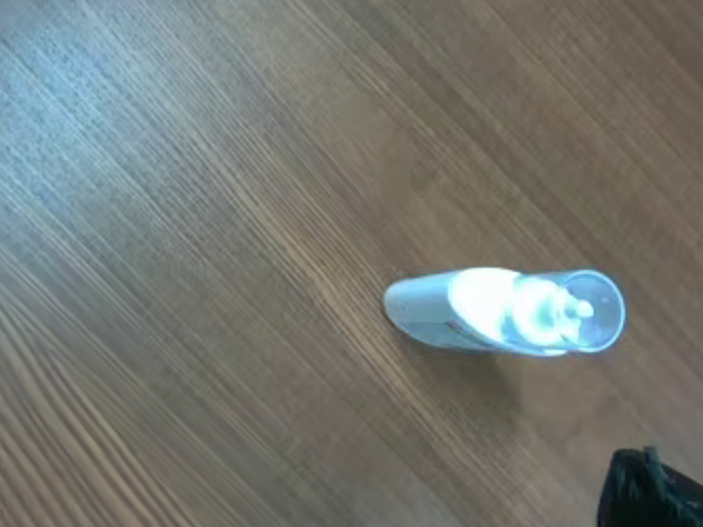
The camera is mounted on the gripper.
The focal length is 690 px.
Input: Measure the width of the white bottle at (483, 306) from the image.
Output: Approximately 3.3 cm.
